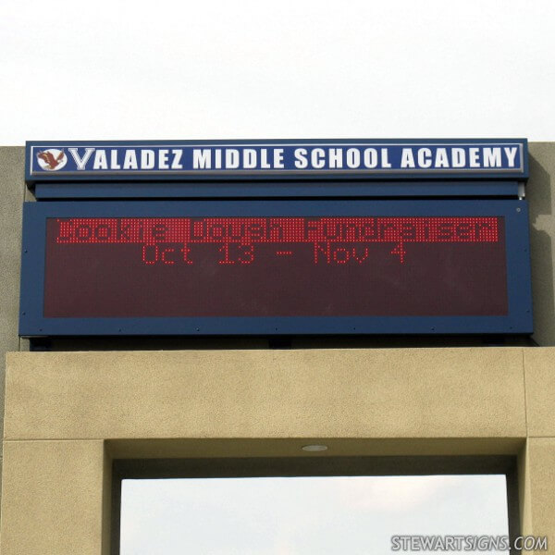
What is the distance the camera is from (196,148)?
14.9 m

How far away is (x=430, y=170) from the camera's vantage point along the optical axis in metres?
14.7

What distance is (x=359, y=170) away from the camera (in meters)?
14.7

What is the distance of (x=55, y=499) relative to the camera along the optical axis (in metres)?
13.7

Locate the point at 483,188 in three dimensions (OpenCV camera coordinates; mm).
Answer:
(2041, -885, 14742)

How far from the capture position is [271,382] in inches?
553

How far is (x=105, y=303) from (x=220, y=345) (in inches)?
46.9

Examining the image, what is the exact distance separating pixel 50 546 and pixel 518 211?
548 centimetres

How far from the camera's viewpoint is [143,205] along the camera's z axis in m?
14.6

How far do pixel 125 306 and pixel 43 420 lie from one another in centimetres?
133

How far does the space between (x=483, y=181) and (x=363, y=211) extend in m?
1.26

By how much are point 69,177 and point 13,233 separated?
807 mm

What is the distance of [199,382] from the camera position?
14062 millimetres

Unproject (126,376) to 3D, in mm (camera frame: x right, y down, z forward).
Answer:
(-1431, 941, 14062)

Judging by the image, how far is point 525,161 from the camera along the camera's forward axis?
14789 millimetres

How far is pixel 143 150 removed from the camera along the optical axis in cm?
1484

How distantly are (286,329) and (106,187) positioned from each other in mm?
2335

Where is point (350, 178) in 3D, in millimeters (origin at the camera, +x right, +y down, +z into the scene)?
(720, -986, 14742)
